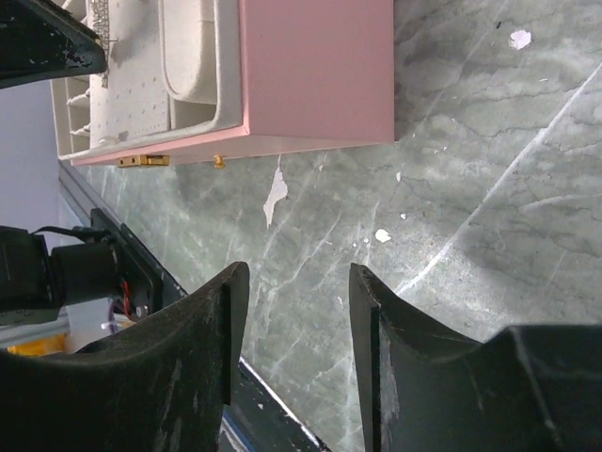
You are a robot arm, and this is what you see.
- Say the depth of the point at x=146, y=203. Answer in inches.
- 16.0 inches
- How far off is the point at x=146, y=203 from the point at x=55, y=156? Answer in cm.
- 34.6 centimeters
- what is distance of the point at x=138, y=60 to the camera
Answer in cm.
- 19.0 centimeters
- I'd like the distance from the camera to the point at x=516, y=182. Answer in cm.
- 14.2 centimeters
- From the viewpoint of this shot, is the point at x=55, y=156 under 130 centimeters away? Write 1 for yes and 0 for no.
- 1
